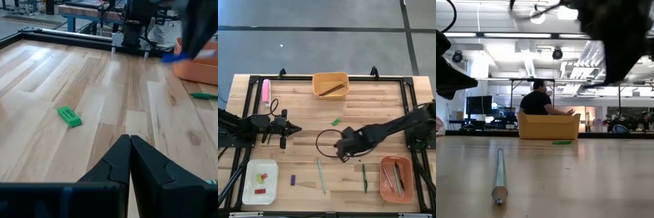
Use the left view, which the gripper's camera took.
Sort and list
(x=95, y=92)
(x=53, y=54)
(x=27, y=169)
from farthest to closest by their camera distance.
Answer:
(x=53, y=54)
(x=95, y=92)
(x=27, y=169)

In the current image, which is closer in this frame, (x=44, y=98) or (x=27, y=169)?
(x=27, y=169)

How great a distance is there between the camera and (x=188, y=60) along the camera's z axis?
0.458 metres

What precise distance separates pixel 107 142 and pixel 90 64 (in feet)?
1.008

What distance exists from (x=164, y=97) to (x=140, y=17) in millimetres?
312

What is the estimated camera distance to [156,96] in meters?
0.407

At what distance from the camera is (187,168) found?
9.67 inches

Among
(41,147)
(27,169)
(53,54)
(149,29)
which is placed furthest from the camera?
(149,29)

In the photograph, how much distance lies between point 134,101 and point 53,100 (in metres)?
0.151

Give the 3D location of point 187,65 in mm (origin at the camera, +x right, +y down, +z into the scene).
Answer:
(189, -104, 466)

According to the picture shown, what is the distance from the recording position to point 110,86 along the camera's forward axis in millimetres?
425

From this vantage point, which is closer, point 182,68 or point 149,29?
point 182,68

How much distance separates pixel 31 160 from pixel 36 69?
0.283m

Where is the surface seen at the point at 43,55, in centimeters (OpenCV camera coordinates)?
(-17.9, -14.8, 54.6)

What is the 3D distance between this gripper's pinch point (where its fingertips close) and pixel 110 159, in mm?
38

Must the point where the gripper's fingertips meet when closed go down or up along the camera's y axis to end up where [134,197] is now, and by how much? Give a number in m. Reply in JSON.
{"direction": "down", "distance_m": 0.073}

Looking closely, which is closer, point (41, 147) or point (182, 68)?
point (41, 147)

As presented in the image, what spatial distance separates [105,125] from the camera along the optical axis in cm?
30.7

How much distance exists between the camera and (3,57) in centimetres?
50.7

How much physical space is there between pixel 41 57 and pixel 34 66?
0.067 meters

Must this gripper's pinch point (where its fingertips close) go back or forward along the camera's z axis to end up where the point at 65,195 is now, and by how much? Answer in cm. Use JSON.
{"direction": "back", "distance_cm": 7.5}

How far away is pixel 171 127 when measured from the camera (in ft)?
1.046

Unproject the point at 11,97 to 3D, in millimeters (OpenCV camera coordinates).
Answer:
(-171, -21, 351)

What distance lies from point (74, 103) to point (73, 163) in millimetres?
137

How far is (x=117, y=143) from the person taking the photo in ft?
0.299

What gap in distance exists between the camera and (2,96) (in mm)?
350

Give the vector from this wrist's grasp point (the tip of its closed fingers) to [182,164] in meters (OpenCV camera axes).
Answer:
(0.082, 0.053, 0.141)
